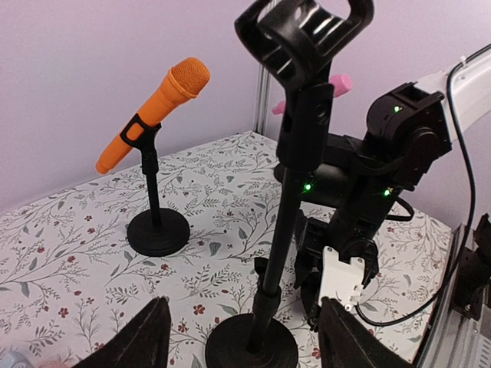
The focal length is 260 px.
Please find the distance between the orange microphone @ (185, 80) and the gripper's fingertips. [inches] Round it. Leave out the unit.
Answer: 10
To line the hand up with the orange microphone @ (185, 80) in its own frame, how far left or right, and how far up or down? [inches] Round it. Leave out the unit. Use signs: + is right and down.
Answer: (-3, -3)
